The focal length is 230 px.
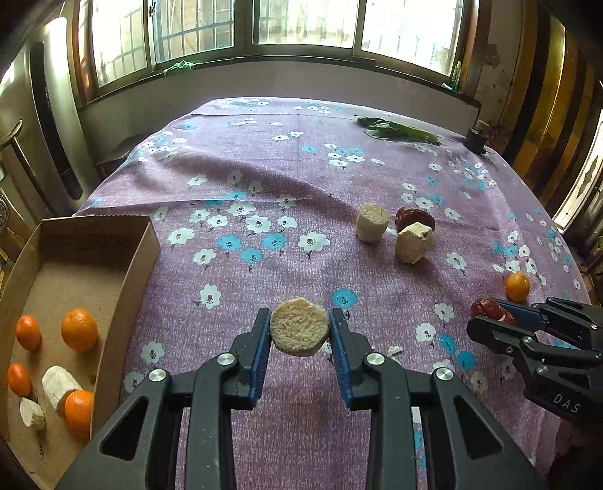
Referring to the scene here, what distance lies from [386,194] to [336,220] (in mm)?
87

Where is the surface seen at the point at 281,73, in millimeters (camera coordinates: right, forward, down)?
(-98, 917, -924)

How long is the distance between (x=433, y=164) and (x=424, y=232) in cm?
24.9

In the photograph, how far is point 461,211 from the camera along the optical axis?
26.1cm

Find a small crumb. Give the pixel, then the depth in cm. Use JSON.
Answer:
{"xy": [395, 349], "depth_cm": 14.8}

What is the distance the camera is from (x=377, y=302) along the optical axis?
173 mm

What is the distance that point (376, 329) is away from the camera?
0.159 m

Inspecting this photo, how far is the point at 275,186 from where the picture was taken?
0.811 feet

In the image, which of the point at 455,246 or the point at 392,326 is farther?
the point at 455,246

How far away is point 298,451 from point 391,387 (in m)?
0.092

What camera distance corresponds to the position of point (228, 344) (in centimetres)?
14.7

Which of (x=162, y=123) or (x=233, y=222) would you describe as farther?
(x=162, y=123)

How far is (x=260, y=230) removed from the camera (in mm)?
218

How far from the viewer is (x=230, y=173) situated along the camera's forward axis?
0.861 ft

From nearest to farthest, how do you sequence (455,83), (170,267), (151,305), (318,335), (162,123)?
(318,335) → (151,305) → (170,267) → (455,83) → (162,123)

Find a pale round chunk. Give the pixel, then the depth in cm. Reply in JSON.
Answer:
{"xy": [299, 327], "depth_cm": 10.6}

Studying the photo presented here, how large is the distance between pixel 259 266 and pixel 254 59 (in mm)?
1217

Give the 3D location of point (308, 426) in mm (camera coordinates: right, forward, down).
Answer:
(5, 115, 107)

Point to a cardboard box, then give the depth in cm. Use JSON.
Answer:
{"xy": [124, 264], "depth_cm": 17.3}

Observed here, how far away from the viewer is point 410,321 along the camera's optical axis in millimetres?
163
